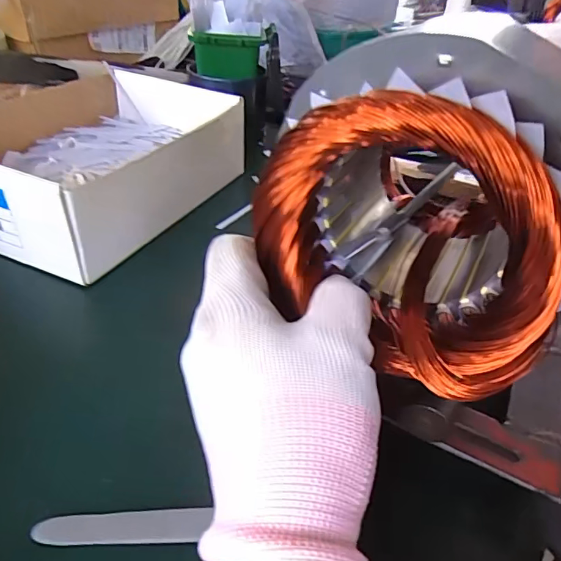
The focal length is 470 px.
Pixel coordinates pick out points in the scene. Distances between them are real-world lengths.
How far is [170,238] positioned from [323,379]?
10.93 inches

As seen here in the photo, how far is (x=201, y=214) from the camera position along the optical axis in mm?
443

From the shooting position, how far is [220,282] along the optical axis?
0.644ft

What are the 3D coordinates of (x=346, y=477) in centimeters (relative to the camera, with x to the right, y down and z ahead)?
(2.2, 6.5, 15.4)

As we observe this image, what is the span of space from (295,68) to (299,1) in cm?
9.4

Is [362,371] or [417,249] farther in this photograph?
[417,249]

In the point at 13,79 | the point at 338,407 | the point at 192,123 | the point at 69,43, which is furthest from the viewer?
the point at 69,43

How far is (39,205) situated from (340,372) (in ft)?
0.822

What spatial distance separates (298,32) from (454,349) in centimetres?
67.1

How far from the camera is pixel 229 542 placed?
0.146 metres

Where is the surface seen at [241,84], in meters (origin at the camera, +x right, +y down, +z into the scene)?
(-0.045, -0.231, 0.553)

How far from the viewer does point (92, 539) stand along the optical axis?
0.214m

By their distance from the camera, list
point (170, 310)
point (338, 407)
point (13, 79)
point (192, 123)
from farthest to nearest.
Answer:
1. point (13, 79)
2. point (192, 123)
3. point (170, 310)
4. point (338, 407)

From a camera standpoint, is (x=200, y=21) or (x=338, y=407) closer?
(x=338, y=407)

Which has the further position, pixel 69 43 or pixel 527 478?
pixel 69 43

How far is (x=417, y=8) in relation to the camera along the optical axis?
1802 millimetres

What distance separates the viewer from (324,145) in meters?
0.170

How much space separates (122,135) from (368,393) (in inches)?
16.52

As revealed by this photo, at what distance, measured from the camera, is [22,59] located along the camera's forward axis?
0.563 meters

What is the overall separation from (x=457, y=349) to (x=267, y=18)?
662 millimetres

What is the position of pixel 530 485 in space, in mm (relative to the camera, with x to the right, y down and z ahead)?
(115, 95, 214)

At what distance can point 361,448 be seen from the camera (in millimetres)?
159

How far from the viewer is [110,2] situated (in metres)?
0.728
